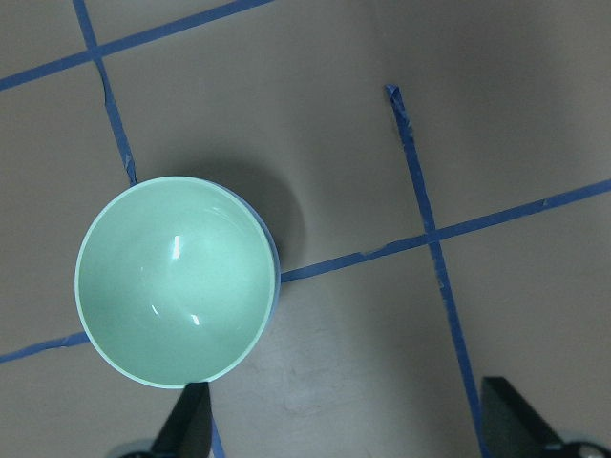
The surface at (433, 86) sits 38.4 cm from the camera.
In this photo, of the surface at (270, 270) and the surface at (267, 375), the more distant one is the surface at (267, 375).
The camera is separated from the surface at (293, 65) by 38.2 cm.
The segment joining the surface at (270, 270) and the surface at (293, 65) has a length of 17.6 cm.
